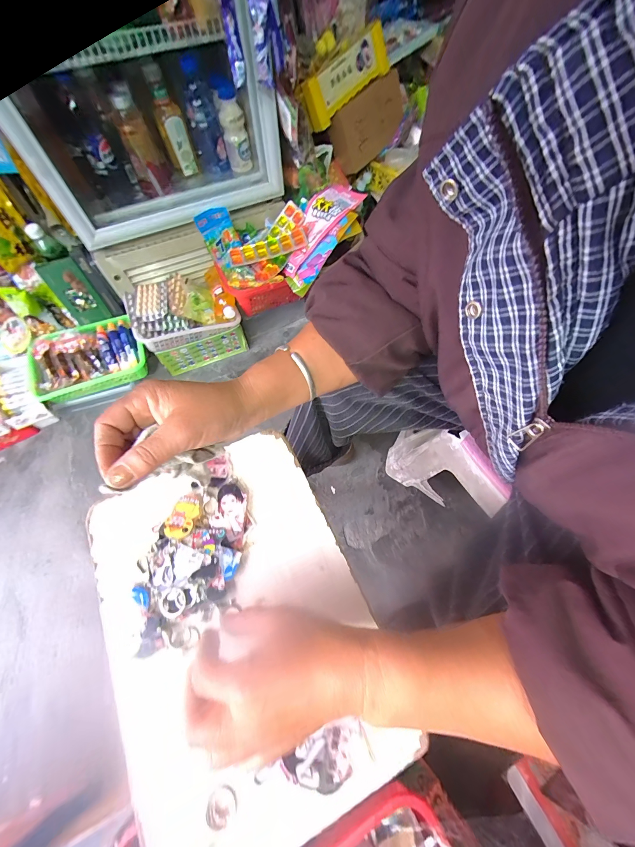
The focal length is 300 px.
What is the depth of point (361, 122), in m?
0.90
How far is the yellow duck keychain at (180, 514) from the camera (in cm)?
32.0
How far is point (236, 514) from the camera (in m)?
0.33
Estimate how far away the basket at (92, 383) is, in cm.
80.2
